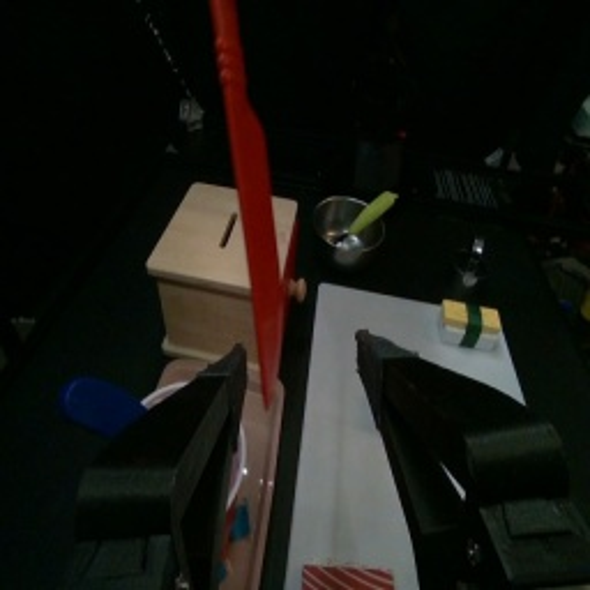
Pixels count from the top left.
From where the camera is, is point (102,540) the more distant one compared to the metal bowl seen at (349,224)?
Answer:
No.
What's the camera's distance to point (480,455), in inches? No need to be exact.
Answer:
About 3 inches.
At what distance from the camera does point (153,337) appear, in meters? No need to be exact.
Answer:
About 0.47 meters.
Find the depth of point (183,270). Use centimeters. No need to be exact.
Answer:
About 39 centimeters.
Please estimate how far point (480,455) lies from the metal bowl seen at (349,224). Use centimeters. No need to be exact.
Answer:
About 58 centimeters.
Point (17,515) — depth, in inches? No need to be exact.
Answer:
About 13 inches.
